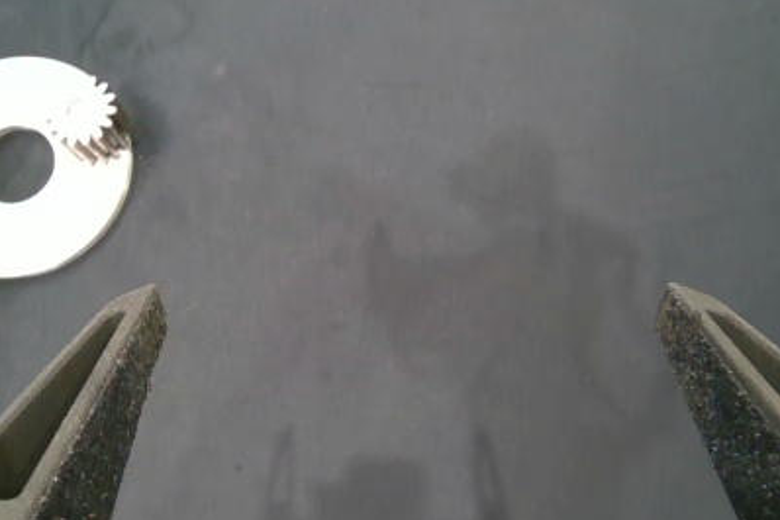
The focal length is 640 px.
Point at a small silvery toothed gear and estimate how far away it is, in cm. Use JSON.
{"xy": [89, 126], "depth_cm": 37.0}
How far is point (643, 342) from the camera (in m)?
0.356
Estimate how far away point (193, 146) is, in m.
0.388
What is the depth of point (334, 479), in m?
0.349
